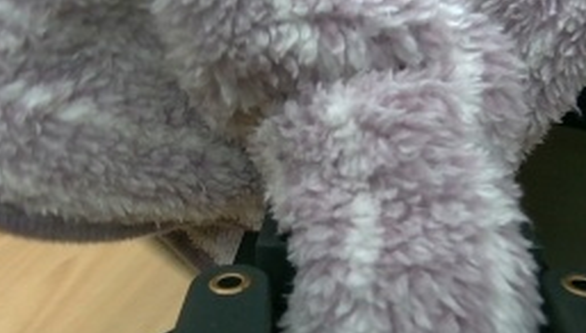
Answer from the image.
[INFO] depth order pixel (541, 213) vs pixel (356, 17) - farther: pixel (541, 213)
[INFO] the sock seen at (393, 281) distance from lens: 7 cm
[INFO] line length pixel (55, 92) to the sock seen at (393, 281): 6 cm
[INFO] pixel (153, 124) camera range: 9 cm
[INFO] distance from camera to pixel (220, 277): 8 cm
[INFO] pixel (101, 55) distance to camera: 9 cm
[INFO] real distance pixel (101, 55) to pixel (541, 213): 19 cm
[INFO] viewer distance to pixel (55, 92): 9 cm
